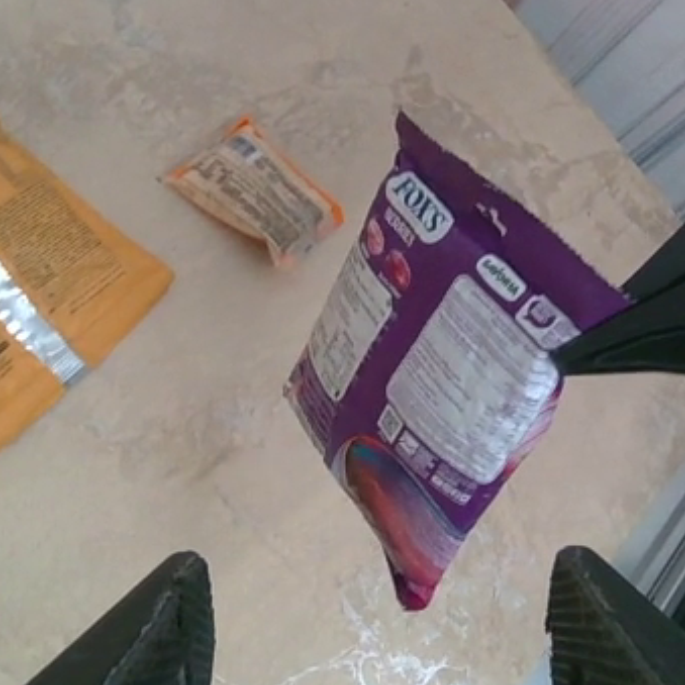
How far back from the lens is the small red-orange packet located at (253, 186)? It's about 19.2 in away.
